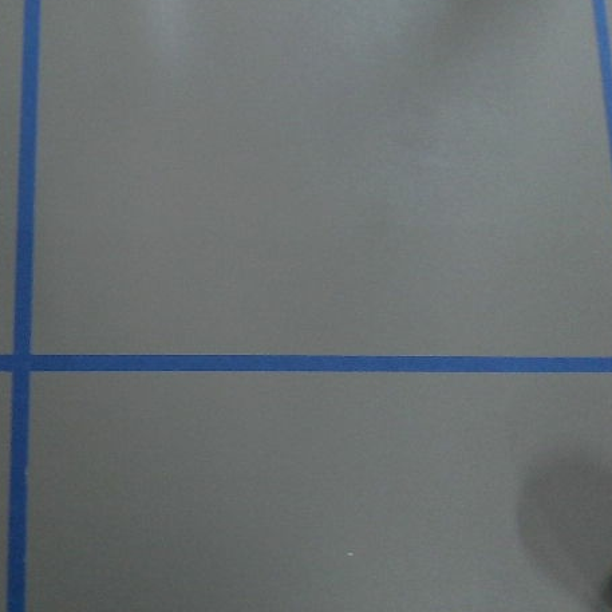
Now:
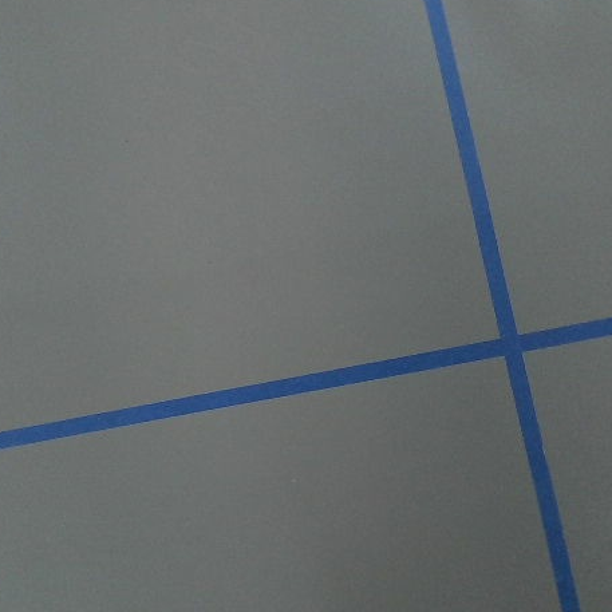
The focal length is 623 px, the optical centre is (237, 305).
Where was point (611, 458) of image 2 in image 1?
[92, 490]
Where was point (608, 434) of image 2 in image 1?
[95, 466]
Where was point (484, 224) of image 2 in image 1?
[30, 242]
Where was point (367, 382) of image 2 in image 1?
out of view
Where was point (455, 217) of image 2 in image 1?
[4, 230]
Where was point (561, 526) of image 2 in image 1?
[26, 550]
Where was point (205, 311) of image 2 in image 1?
out of view
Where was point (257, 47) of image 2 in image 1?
out of view
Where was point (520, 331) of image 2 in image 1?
[37, 351]
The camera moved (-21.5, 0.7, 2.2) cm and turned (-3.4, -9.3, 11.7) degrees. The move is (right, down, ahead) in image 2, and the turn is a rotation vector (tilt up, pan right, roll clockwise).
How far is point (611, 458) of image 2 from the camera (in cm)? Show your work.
Match in image 1: (92, 490)
Lens distortion: small
Without the rotation = (92, 490) rotated by (3.4, 9.3, -11.7) degrees = (231, 462)
Parallax in x = 231 - 611 = -380 px
Pixels from centre = 231 - 237 = -6 px
Depth = (focal length * move right - pixels from centre * move ahead) / parallax = (623 * (-21.5) - (-6) * 2.2) / (-380) = (-13394.5 - (-13.2)) / (-380) = -13381.3 / (-380) = 35.2 cm
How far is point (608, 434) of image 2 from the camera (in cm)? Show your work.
Match in image 1: (95, 466)
Lens distortion: small
Without the rotation = (95, 466) rotated by (3.4, 9.3, -11.7) degrees = (229, 439)
Parallax in x = 229 - 608 = -379 px
Pixels from centre = 229 - 237 = -8 px
Depth = (focal length * move right - pixels from centre * move ahead) / parallax = (623 * (-21.5) - (-8) * 2.2) / (-379) = (-13394.5 - (-17.6)) / (-379) = -13376.9 / (-379) = 35.3 cm
